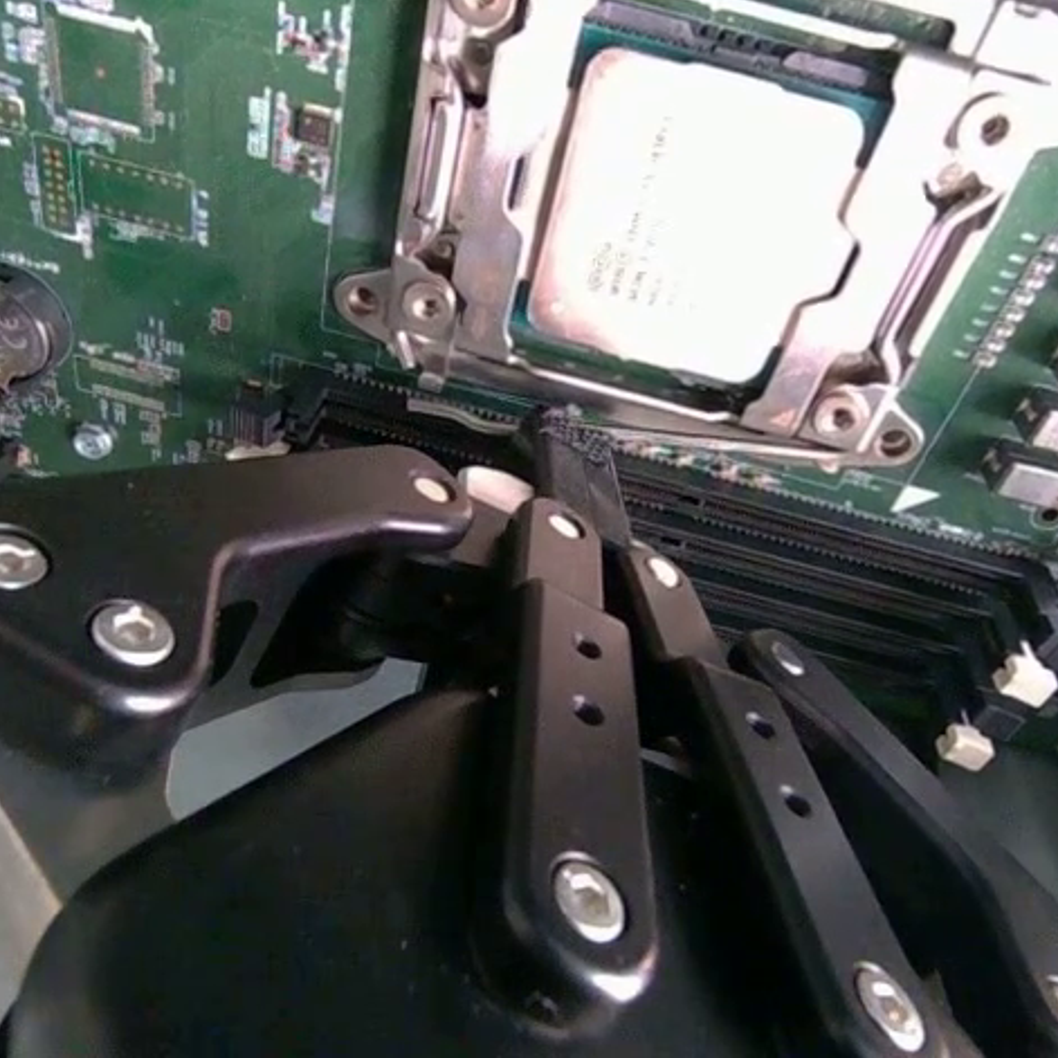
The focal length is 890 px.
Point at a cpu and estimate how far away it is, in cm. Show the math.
Location: (710, 216)
Edge pixels: (665, 370), (740, 74)
Span in pixels = √((740 − 665)² + (370 − 74)²) = 305 px
Real span ≈ 4.3 cm
Distance from the camera = focal length × real span ÷ span in pixels = 890 × 4.3 ÷ 305 = 12.5 cm
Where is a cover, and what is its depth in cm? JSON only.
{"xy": [450, 183], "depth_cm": 13.2}
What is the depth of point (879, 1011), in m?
0.06
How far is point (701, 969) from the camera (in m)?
0.07
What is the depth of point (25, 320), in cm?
16.0
